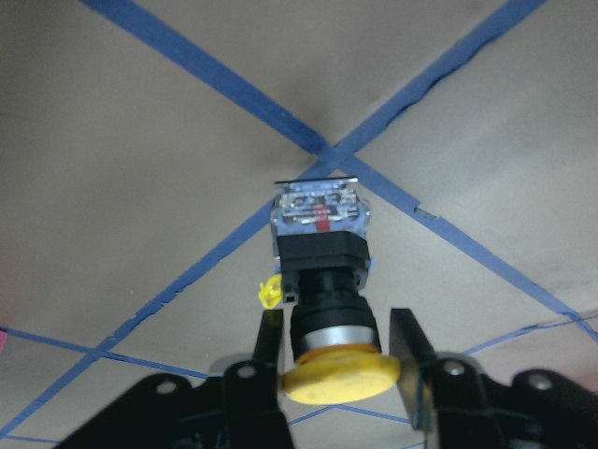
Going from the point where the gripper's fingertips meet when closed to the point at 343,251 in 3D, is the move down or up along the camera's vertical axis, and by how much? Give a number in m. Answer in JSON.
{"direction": "up", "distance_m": 0.029}

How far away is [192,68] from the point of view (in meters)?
0.152

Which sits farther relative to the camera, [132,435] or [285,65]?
[285,65]

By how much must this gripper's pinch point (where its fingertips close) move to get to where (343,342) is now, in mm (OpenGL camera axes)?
(0, 2, 25)

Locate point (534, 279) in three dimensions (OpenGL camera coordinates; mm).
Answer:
(147, -36, -281)

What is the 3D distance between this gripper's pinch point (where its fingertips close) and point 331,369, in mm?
29

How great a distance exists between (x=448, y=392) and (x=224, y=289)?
184 mm

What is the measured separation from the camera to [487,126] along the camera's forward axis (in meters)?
0.181

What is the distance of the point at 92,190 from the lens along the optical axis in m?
0.194

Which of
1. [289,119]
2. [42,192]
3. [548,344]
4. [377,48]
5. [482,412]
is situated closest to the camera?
[482,412]

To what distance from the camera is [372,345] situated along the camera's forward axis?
13.9cm

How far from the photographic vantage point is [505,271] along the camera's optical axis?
27.1 centimetres

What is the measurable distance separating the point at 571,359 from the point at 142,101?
0.419 metres

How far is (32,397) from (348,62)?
394 millimetres

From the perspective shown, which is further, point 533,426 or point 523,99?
point 523,99

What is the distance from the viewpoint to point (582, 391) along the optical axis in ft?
0.327

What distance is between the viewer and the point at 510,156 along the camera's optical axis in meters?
0.195

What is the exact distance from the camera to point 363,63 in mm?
155

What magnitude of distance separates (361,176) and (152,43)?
0.100 meters

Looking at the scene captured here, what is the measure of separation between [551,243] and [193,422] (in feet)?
0.743

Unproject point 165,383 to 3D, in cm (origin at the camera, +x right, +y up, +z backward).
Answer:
(-3.3, -3.8, -10.3)

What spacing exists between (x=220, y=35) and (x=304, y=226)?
0.230 feet

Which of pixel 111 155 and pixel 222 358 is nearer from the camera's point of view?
pixel 111 155

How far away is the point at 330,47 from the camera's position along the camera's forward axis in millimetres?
150

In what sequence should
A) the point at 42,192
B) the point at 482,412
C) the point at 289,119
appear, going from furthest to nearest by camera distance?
the point at 42,192 → the point at 289,119 → the point at 482,412

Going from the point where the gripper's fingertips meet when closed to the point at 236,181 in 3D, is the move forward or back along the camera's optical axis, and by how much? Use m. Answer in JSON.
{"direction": "forward", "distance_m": 0.036}

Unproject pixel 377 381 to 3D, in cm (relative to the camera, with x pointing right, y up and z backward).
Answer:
(2.2, -4.9, -13.6)
